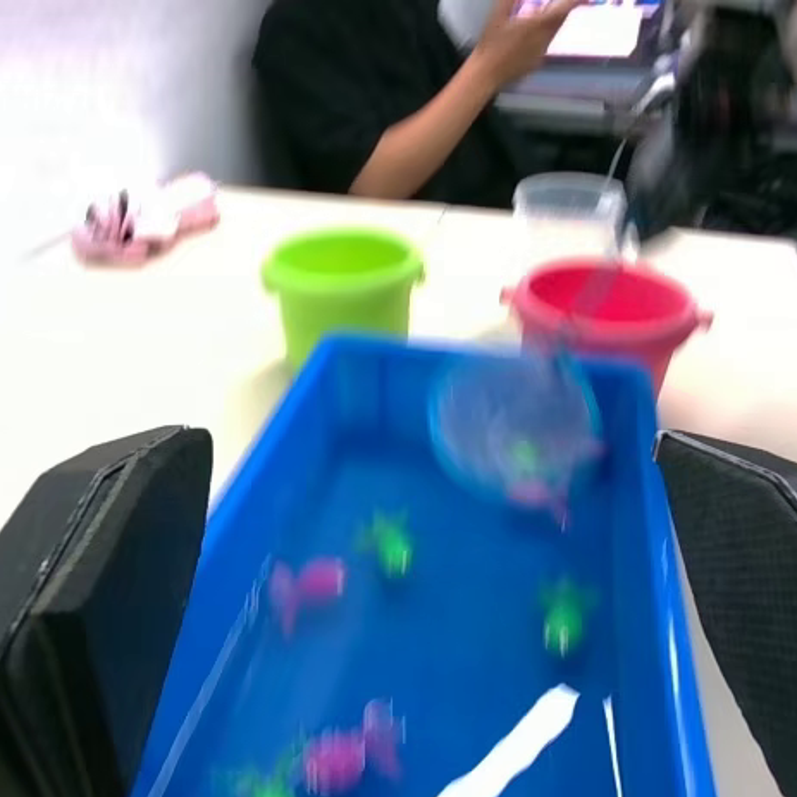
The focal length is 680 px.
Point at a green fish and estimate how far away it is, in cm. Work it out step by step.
Pixel: (388, 537)
Edges: (360, 545), (412, 545)
Apparent size = 412 - 360 = 52 px
Physical size ≈ 2.7 cm
Depth = focal length * physical size / apparent size = 680 * 2.7 / 52 = 35.3 cm
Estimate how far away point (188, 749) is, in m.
0.254
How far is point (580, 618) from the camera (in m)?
0.301
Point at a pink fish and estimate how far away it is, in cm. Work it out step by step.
Pixel: (319, 584)
Edges: (272, 607), (336, 558)
Apparent size = sqrt((336 - 272)^2 + (607 - 558)^2) = 81 px
Physical size ≈ 4.0 cm
Depth = focal length * physical size / apparent size = 680 * 4.0 / 81 = 33.6 cm
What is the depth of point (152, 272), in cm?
72.1
